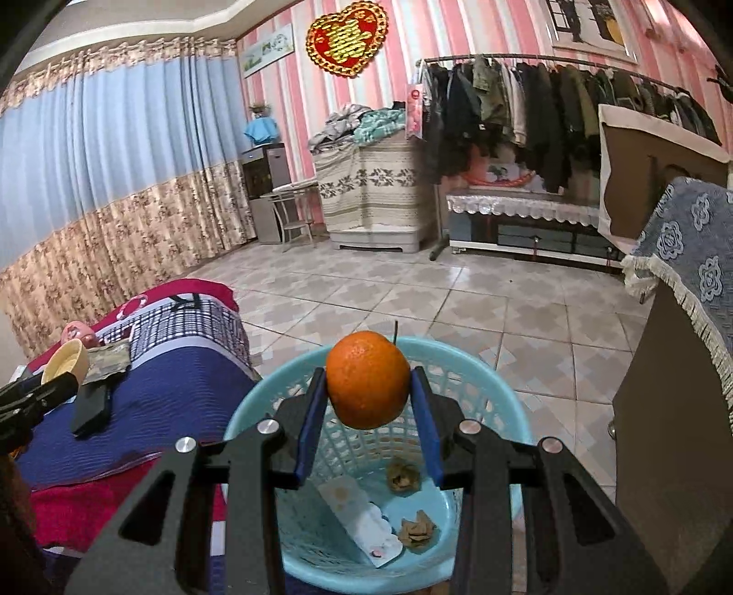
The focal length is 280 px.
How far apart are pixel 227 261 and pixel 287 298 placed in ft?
4.522

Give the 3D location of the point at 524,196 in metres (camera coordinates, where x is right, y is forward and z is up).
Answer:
(1.007, 1.518, 0.670)

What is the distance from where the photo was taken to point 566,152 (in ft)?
3.558

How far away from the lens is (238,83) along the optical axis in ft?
7.264

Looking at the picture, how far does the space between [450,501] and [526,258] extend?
1687 millimetres

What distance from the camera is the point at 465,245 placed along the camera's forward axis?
1.770 m

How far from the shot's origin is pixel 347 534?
0.283 m

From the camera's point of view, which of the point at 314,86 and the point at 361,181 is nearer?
the point at 361,181

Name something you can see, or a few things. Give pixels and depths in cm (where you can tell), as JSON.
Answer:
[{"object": "lid", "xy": [67, 362]}, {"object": "blue floral cover", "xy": [687, 275]}, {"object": "clothes rack", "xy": [550, 105], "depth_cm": 98.2}, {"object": "basket", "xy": [257, 412], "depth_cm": 23.9}, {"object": "white wrapper", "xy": [362, 522], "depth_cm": 28.4}]

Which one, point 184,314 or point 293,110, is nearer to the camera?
point 184,314

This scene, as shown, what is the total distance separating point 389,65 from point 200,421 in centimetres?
247.5

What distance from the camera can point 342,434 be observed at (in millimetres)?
337

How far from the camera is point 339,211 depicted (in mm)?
2004

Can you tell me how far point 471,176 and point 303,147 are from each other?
1614mm

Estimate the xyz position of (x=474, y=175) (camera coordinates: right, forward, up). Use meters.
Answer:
(0.779, 1.803, 0.909)

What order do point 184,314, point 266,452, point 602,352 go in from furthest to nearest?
point 602,352 > point 184,314 > point 266,452

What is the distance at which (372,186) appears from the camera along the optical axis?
5.886 feet

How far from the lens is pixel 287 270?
78.91 inches
